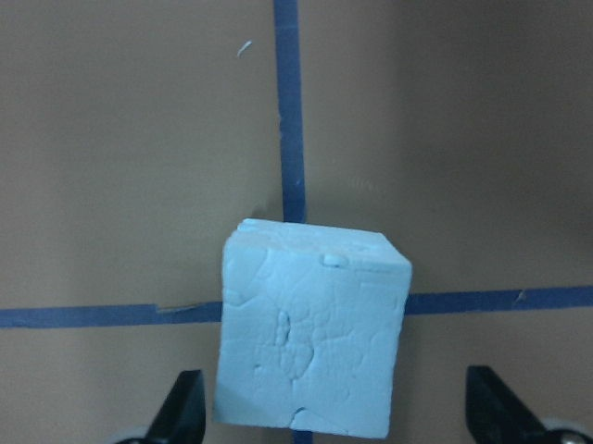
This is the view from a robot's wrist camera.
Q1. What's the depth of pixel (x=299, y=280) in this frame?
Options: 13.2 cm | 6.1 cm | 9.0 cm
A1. 13.2 cm

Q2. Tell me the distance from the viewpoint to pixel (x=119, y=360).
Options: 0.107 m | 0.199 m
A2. 0.199 m

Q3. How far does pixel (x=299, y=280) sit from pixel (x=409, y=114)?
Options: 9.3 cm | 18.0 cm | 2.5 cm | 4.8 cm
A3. 9.3 cm

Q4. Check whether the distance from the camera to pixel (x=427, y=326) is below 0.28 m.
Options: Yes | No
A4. Yes

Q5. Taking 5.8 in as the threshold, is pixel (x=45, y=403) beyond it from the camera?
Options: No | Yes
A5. Yes

